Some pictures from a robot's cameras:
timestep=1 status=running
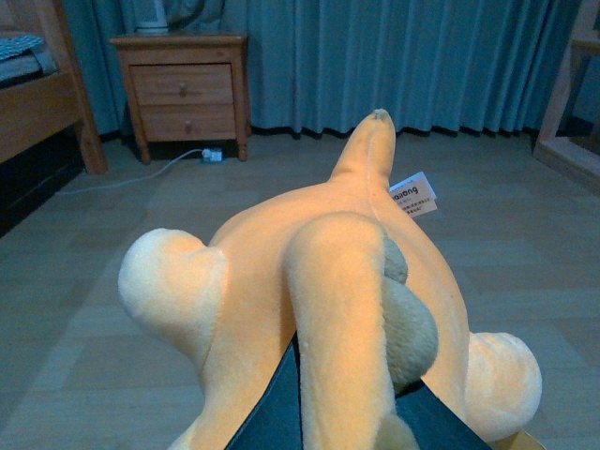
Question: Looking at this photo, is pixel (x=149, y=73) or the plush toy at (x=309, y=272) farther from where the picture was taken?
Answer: Pixel (x=149, y=73).

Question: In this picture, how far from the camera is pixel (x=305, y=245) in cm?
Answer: Approximately 8.0 cm.

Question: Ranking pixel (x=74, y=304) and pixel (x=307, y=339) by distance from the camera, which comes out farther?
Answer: Pixel (x=74, y=304).

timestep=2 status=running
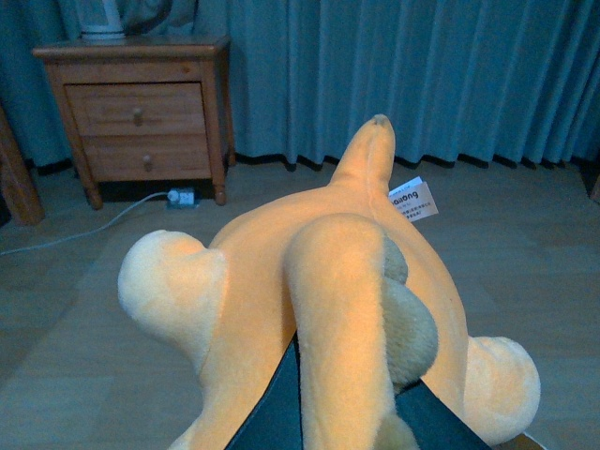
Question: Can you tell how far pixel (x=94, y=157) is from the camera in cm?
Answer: Approximately 120.9 cm.

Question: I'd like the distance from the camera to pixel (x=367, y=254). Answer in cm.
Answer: Approximately 7.5 cm.

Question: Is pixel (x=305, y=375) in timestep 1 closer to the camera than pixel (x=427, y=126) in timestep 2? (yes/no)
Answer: Yes.

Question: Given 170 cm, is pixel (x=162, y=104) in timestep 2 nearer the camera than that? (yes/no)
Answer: Yes.

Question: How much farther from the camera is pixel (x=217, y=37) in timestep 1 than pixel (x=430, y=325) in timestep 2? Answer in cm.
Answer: 129.5 cm.

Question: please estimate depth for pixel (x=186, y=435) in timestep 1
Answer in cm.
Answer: Approximately 12.4 cm.

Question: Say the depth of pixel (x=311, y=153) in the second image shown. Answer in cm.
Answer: Approximately 149.2 cm.

